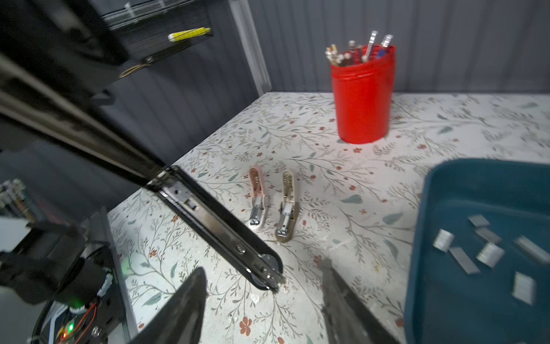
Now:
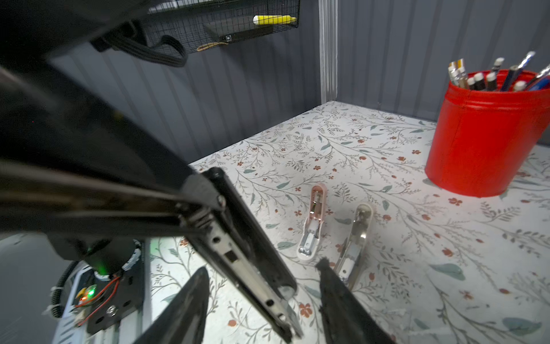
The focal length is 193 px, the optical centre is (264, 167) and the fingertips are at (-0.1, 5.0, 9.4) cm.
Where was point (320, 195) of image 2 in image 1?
[257, 175]
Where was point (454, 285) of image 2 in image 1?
[356, 208]
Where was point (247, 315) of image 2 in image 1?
[217, 286]
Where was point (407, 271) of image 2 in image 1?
[327, 210]
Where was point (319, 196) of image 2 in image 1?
[257, 176]
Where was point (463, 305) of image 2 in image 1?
[361, 219]
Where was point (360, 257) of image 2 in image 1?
[293, 212]
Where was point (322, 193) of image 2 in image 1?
[258, 173]
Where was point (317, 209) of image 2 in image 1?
[258, 187]
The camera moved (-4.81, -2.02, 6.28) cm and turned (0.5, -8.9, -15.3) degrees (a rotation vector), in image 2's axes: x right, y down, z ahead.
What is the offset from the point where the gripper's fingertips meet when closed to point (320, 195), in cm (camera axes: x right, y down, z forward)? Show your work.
Same point in image 1: (257, 175)
Lens distortion: small
Without the rotation = (257, 175) rotated by (-0.5, 8.9, 15.3) degrees = (285, 179)
Shift in x = 285 - 320 = -35 px
Pixels from centre = 285 - 264 = 21 px
Depth = (focal length × move right - pixels from centre × move ahead) / shift = (193 × (-4.81) - 21 × 6.28) / (-35) = (-928.33 - 131.88) / (-35) = -1060.21 / (-35) = 30.3 cm
Right of the camera ≈ 8.7 cm
Down from the camera ≈ 4.1 cm
Offset = (right, down, depth) - fingertips = (8.7, 4.1, 30.3) - (-0.1, 5.0, 9.4) = (8.8, -0.9, 20.9) cm
Between the fingers? no
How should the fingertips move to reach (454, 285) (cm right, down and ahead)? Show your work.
Same point in image 1: (356, 208)
Lens distortion: small
Without the rotation = (356, 208) rotated by (-0.5, 8.9, 15.3) degrees = (380, 243)
Shift in x = 380 - 454 = -74 px
Pixels from centre = 380 - 264 = 116 px
Depth = (focal length × move right - pixels from centre × move ahead) / shift = (193 × (-4.81) - 116 × 6.28) / (-74) = (-928.33 - 728.48) / (-74) = -1656.81 / (-74) = 22.4 cm
Right of the camera ≈ 22.1 cm
Down from the camera ≈ 12.8 cm
Offset = (right, down, depth) - fingertips = (22.1, 12.8, 22.4) - (-0.1, 5.0, 9.4) = (22.2, 7.8, 13.0) cm
Between the fingers? no
